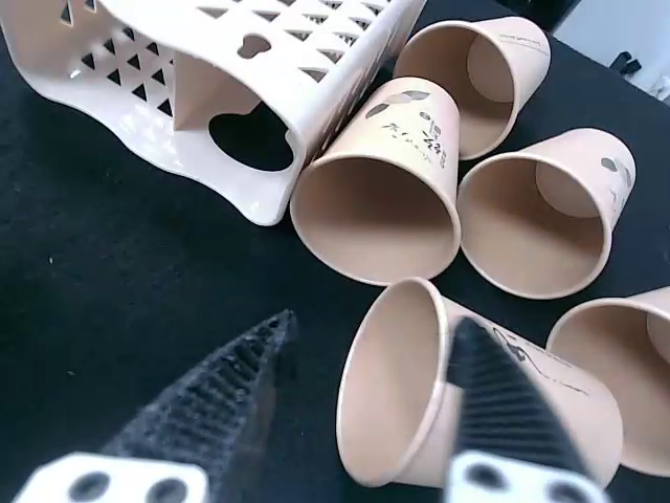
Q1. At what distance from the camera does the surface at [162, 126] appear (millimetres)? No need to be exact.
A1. About 240 mm

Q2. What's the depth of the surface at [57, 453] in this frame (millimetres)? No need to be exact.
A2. About 166 mm

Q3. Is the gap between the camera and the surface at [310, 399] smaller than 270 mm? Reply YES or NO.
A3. YES

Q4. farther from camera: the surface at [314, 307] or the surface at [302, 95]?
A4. The surface at [314, 307]

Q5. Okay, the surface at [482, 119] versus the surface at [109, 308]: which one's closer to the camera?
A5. The surface at [109, 308]

